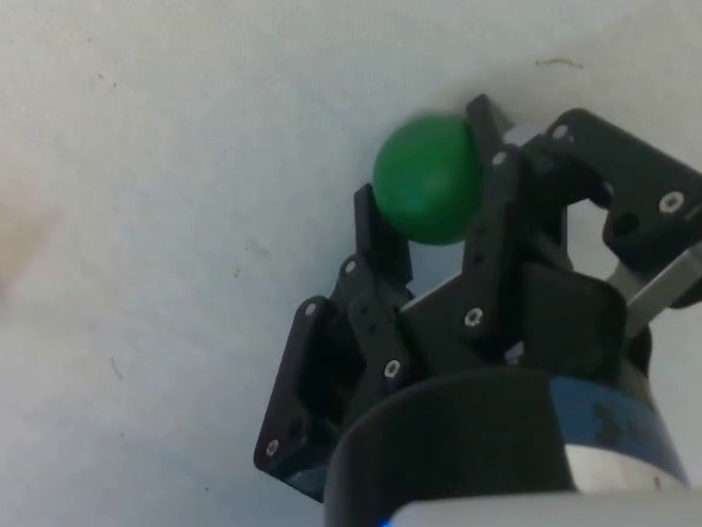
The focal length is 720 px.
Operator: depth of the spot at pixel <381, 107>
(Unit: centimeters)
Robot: About 25.3 cm.
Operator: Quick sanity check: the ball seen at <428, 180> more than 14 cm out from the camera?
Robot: Yes
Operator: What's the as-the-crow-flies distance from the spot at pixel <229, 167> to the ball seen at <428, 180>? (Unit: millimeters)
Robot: Close to 77 mm.
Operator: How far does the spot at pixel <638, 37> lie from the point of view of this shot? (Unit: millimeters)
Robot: The camera is 239 mm from the spot at pixel <638, 37>.
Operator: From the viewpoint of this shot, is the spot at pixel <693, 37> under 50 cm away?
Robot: Yes
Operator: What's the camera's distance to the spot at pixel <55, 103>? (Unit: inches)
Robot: Roughly 9.8 in from the viewpoint.
